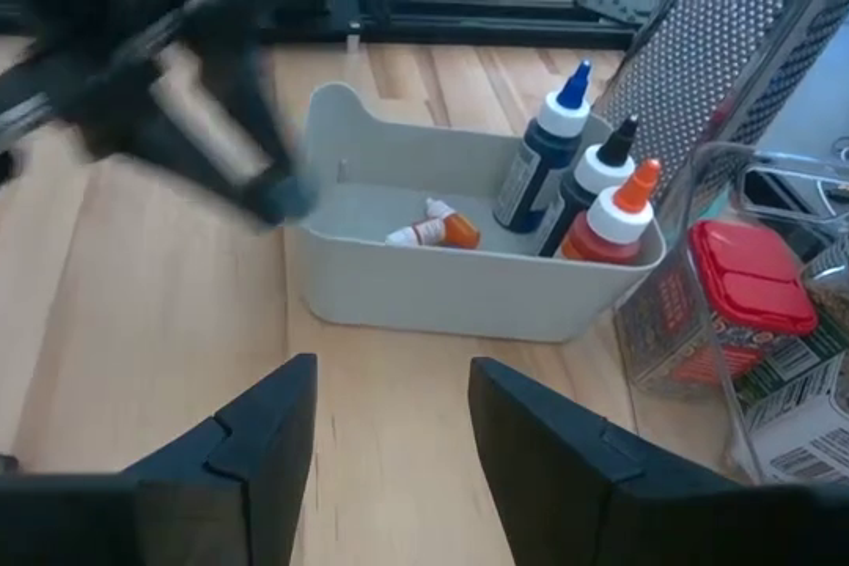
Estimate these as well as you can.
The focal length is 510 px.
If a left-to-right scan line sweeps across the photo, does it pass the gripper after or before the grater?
before

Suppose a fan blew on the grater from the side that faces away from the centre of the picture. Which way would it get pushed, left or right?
left

